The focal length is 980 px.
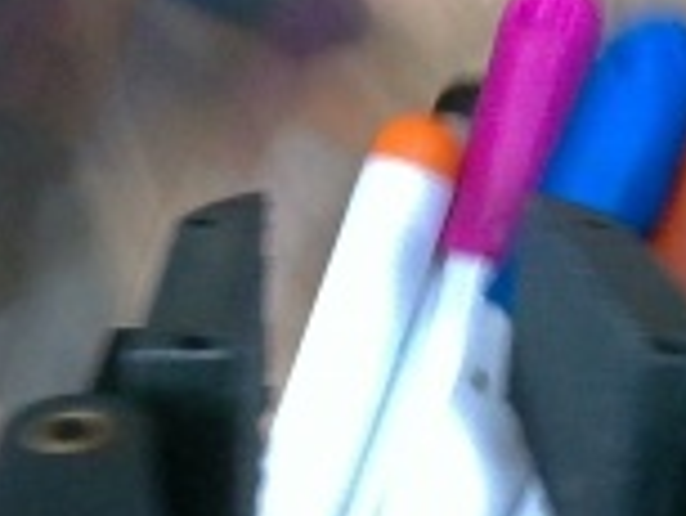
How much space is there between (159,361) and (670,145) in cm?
9.3

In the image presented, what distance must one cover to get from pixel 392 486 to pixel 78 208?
0.100 meters

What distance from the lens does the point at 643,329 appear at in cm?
8.0

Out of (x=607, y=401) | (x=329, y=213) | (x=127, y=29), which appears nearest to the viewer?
(x=607, y=401)

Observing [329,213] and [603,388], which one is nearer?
[603,388]

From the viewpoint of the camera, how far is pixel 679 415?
77 millimetres

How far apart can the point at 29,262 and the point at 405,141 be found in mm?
98

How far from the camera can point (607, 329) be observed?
0.083m

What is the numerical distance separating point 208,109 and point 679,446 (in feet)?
0.468

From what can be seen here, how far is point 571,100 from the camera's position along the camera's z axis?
14.8cm

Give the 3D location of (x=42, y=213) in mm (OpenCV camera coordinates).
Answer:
(-66, -10, 210)

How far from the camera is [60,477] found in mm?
68

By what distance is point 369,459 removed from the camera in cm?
14.8

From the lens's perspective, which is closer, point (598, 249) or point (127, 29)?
point (598, 249)

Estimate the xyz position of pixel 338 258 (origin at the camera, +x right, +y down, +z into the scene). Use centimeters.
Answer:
(-0.1, 0.0, 15.3)

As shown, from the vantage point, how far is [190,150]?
7.92 inches

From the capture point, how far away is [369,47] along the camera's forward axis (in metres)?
0.191

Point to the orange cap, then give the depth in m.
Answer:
(419, 145), 0.152 m
